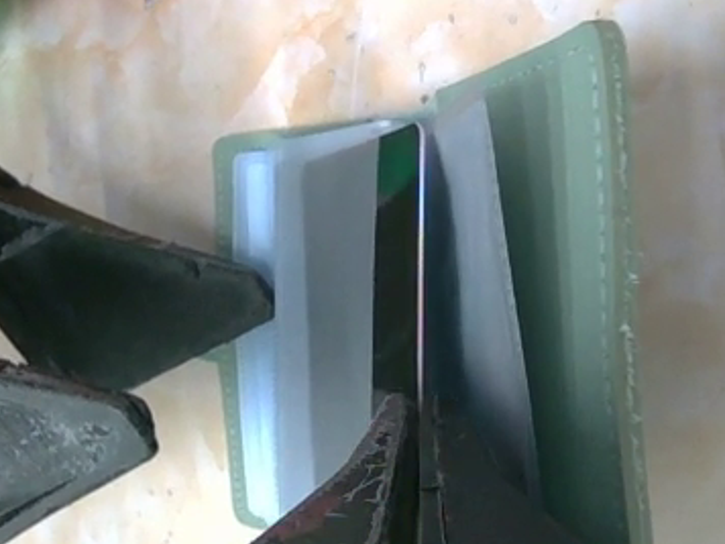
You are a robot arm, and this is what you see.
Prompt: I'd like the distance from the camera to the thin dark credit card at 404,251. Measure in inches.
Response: 5.7 in

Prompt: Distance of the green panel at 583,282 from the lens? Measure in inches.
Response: 4.5 in

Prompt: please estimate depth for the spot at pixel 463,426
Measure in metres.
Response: 0.123 m

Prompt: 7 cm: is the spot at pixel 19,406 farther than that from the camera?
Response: Yes

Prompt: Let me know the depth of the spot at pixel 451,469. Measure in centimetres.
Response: 10.5 cm

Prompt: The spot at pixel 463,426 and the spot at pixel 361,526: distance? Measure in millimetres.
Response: 37 mm

